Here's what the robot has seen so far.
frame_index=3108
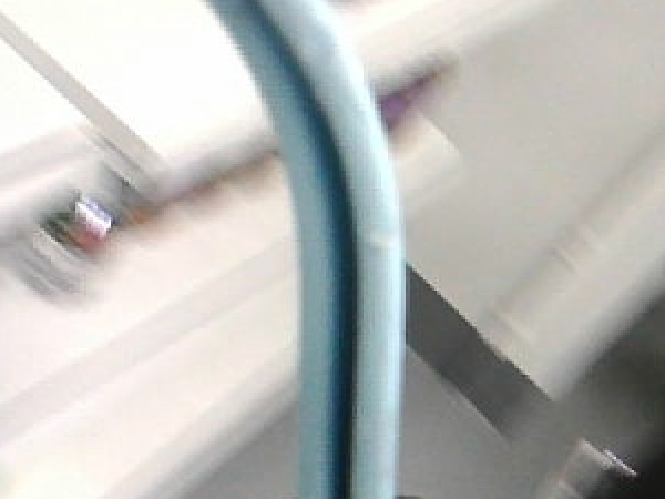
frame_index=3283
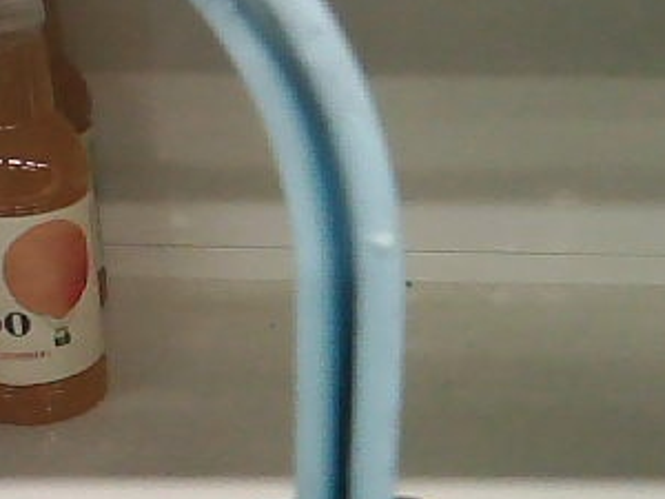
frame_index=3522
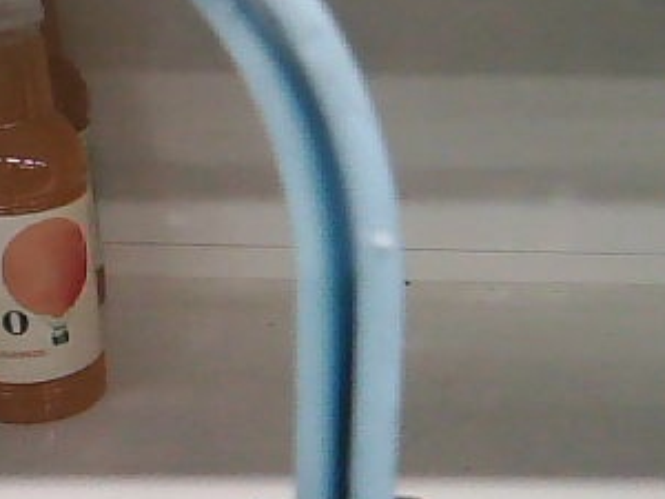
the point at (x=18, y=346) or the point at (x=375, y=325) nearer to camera point at (x=375, y=325)
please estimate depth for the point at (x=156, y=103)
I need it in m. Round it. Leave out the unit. 0.62
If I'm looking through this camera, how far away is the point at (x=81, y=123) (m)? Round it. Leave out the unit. 0.52
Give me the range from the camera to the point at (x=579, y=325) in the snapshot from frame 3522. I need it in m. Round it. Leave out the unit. 0.61
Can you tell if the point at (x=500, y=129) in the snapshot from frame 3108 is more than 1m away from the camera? Yep.
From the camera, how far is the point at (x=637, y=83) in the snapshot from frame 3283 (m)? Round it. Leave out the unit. 0.61
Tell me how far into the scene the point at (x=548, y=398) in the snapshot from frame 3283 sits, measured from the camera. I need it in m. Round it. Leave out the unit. 0.54
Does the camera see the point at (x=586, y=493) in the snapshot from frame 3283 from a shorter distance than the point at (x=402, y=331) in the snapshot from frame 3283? Yep.
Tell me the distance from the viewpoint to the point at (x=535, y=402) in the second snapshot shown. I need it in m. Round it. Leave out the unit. 0.54
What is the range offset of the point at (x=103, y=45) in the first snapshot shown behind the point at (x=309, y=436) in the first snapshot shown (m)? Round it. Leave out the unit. 0.53
